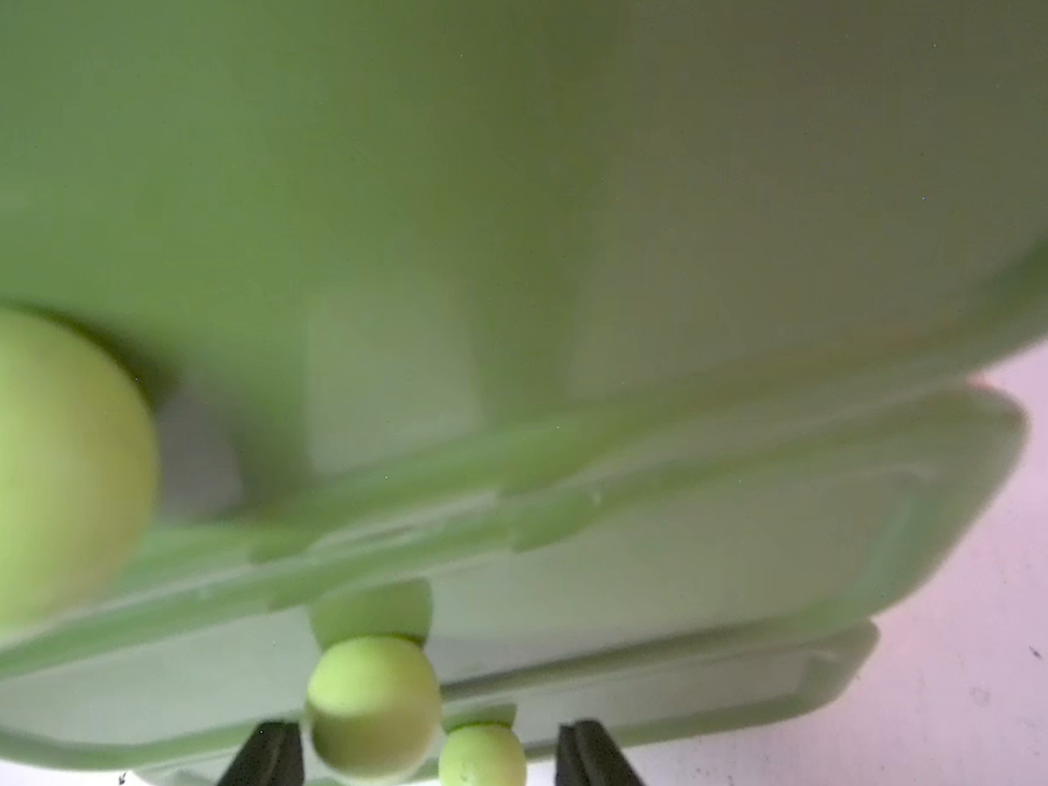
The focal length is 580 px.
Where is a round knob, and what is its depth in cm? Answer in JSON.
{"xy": [372, 690], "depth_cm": 9.7}
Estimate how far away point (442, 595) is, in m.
0.093
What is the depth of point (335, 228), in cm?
4.2
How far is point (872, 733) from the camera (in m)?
0.169
